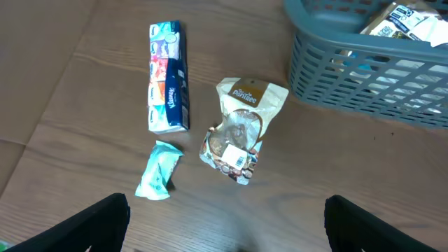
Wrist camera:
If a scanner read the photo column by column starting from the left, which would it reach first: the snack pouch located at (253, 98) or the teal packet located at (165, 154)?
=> the teal packet
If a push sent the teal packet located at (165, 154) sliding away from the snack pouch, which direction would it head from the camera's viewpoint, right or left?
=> left
